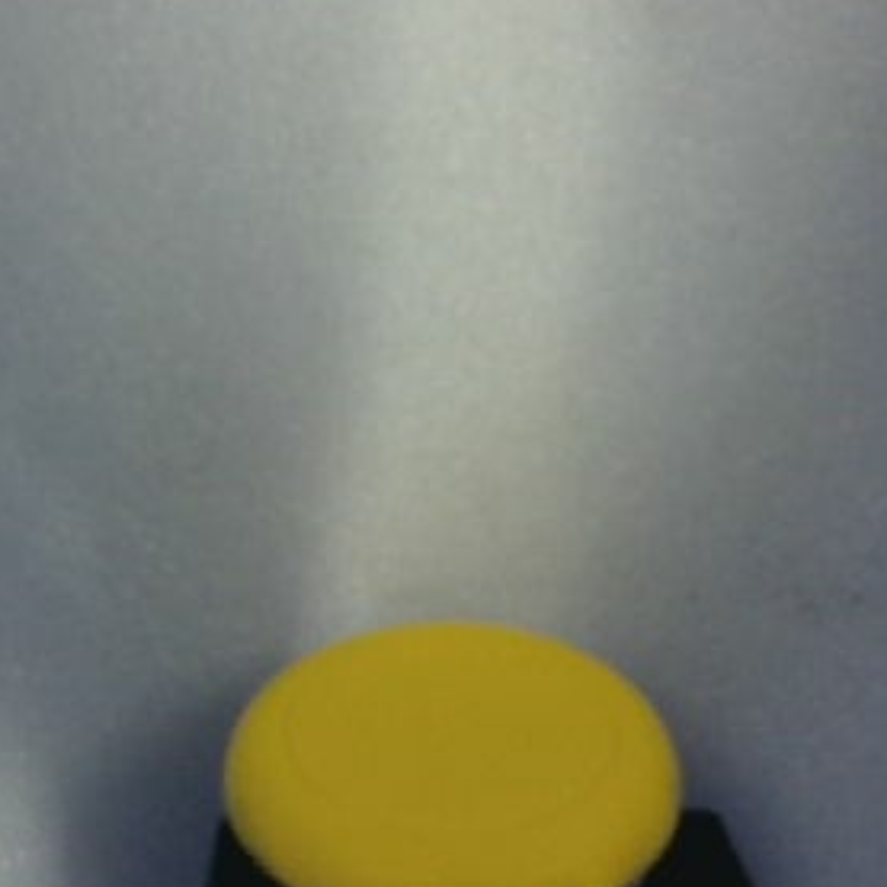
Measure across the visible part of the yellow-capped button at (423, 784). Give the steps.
Actual size ≈ 4.1 cm
Edge pixels: (225, 784), (677, 784)
Apparent size = 677 − 225 = 452 px
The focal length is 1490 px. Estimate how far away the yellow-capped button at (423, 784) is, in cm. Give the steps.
Distance from the camera = focal length × actual size / apparent size = 1490 × 4.1 / 452 = 13.5 cm
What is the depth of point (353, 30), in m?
0.134
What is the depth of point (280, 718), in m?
0.141
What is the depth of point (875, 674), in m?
0.153
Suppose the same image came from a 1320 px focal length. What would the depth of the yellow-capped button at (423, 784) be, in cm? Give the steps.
Distance from the camera = focal length × actual size / apparent size = 1320 × 4.1 / 452 = 12.0 cm
